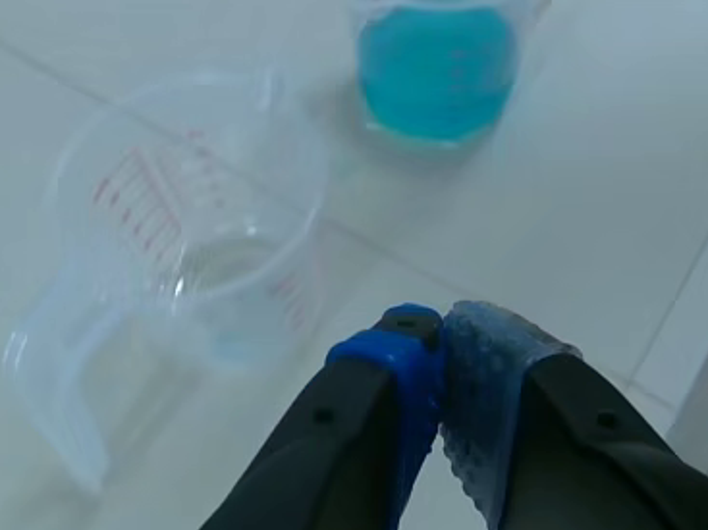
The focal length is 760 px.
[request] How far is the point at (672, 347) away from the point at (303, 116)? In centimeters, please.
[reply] 20.3 cm
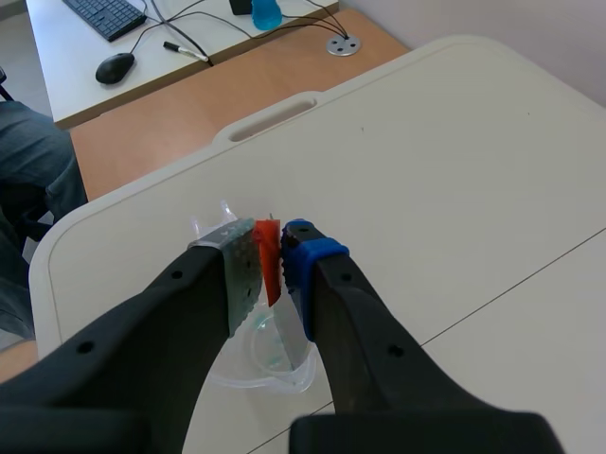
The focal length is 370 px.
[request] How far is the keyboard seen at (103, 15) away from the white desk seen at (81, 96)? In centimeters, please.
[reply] 29.9 cm
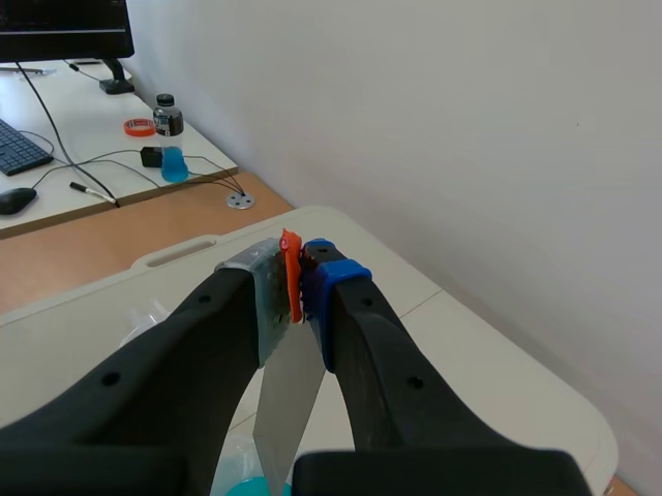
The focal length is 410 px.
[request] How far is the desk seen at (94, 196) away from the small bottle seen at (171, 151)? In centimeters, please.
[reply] 21.8 cm
